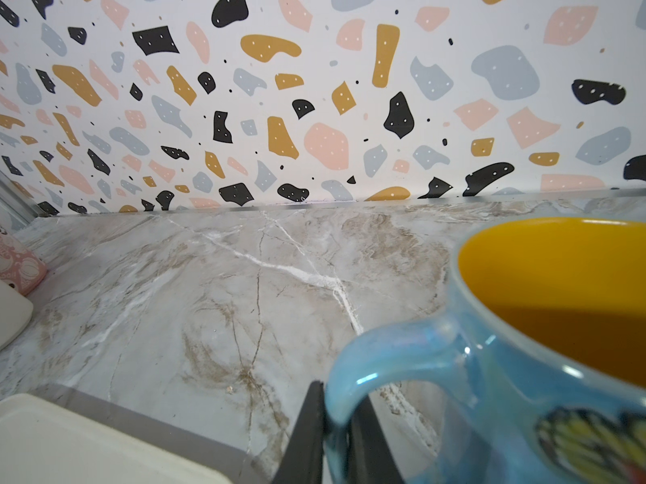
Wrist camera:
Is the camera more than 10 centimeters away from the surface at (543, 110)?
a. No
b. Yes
b.
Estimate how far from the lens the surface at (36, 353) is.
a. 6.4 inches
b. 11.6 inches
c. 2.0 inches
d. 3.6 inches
b.
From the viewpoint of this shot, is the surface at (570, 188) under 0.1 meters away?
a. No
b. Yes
a.
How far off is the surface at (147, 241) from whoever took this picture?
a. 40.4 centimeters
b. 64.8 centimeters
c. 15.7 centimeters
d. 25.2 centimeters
a.
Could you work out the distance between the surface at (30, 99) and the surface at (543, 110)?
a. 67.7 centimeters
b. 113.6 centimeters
a.
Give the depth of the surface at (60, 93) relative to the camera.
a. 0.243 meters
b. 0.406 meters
b.
